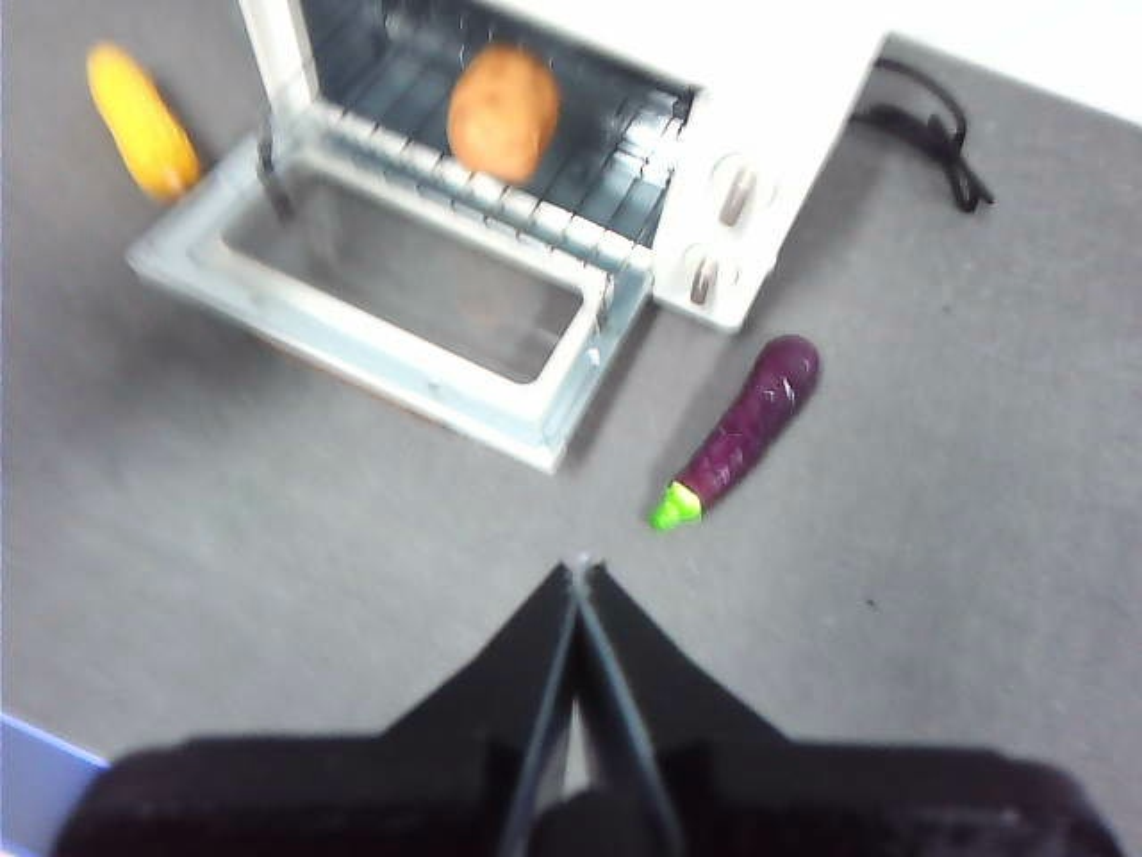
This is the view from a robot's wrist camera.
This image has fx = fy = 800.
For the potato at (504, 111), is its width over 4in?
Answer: No
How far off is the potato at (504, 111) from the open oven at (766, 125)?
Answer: 154mm
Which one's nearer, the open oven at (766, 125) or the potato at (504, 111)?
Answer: The open oven
